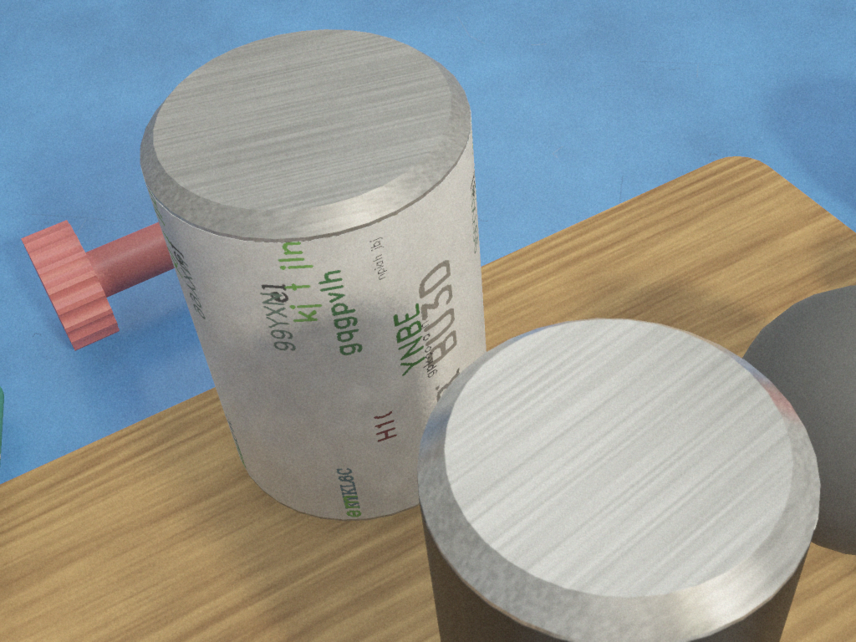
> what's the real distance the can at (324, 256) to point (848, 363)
~11.7 cm
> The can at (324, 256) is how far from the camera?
22.4 cm from the camera.
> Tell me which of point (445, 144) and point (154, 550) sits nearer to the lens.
Point (445, 144) is the nearer one.
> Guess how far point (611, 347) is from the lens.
It's about 15.7 cm away.
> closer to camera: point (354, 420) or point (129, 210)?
point (354, 420)
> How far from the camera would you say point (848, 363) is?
Around 24.3 cm.
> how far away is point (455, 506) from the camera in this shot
Roughly 14.1 cm.
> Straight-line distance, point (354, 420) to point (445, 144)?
Roughly 7.1 cm.
